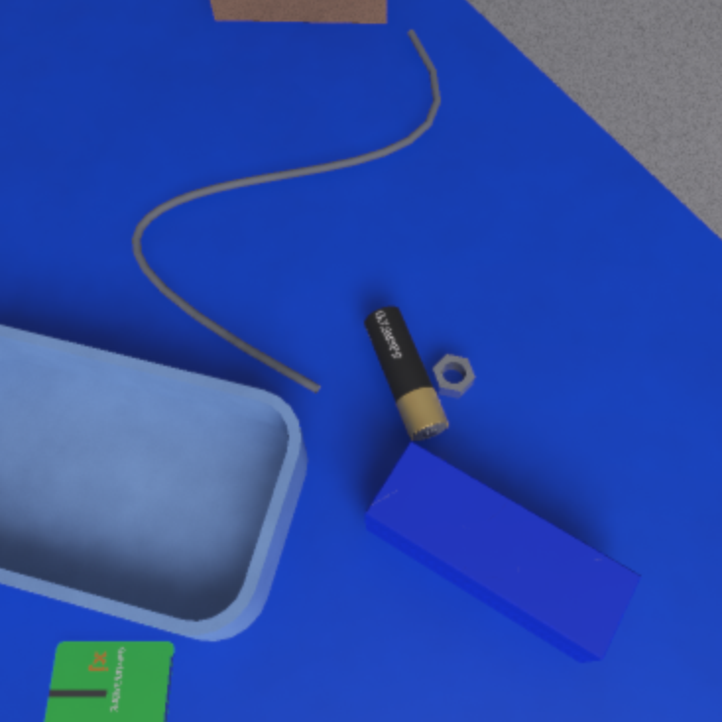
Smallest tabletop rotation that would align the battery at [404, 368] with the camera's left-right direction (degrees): 70°
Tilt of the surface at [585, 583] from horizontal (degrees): 0°
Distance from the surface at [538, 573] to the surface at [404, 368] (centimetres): 11.9 cm
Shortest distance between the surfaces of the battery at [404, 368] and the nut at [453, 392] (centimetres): 0.4 cm
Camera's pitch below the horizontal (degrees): 65°
